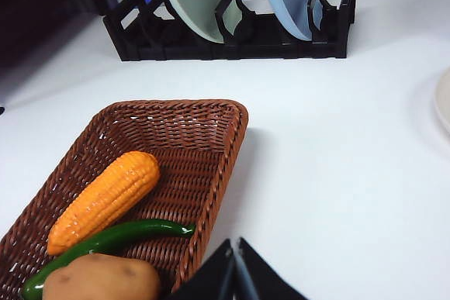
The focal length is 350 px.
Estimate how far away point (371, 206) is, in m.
0.349
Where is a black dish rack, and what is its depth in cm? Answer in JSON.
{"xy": [244, 49], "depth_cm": 57.5}
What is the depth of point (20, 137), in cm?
55.9
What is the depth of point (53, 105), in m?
0.609
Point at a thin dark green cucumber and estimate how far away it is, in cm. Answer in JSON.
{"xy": [113, 238], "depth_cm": 33.7}
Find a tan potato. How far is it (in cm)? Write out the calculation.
Pixel: (99, 286)
Endpoints: (42, 288), (159, 280)
Size in the image = √((159 - 42)² + (288 - 280)²) = 117 px
Real size ≈ 9.1 cm
Distance = focal length · real size / size in the image = 350 · 9.1 / 117 = 27.2 cm
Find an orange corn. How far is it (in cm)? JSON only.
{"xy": [105, 198], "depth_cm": 35.3}
